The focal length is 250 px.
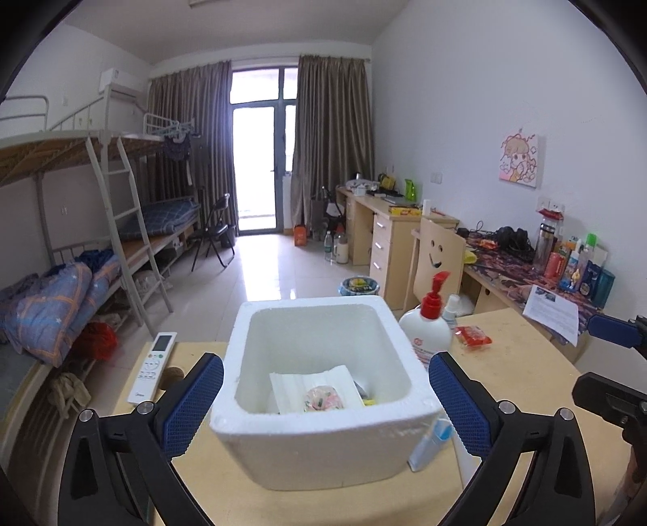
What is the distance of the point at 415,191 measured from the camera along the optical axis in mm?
2202

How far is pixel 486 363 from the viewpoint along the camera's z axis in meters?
0.392

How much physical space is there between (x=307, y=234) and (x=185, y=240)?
5.437 ft

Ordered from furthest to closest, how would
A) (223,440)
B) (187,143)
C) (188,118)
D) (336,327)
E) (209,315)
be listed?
(188,118), (187,143), (209,315), (336,327), (223,440)

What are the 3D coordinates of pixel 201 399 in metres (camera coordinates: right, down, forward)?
(-0.049, 0.046, 0.082)

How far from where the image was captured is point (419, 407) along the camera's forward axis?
6.26 inches

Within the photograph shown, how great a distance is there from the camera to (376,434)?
0.517 feet

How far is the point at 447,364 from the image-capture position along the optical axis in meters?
0.093

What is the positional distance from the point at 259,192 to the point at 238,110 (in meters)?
1.332

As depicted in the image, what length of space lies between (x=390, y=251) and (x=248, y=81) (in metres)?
3.239

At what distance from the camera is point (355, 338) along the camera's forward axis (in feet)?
1.009

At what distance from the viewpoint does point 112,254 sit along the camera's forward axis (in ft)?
4.146

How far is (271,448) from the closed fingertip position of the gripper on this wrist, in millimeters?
94

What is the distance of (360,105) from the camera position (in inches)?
111.81

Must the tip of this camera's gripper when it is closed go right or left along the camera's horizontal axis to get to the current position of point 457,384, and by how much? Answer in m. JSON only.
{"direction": "right", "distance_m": 0.051}

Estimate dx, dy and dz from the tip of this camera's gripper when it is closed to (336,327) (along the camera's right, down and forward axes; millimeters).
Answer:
(14, 21, 170)

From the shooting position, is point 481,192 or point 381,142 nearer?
point 481,192

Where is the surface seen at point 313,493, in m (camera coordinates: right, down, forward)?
(-0.014, 0.246, 0.213)

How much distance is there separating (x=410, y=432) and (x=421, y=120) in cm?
250.6

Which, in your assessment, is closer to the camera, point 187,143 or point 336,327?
point 336,327

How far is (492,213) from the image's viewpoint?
4.101 ft

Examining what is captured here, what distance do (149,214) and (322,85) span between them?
2855mm

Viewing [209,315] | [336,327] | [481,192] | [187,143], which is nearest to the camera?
[336,327]

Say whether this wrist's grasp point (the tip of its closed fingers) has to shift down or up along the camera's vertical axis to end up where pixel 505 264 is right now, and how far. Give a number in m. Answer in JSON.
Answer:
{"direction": "up", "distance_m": 0.108}

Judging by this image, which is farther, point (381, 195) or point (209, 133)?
point (209, 133)

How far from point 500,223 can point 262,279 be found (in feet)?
6.611

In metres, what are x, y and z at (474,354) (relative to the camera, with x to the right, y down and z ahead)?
(0.299, 0.145, 0.419)
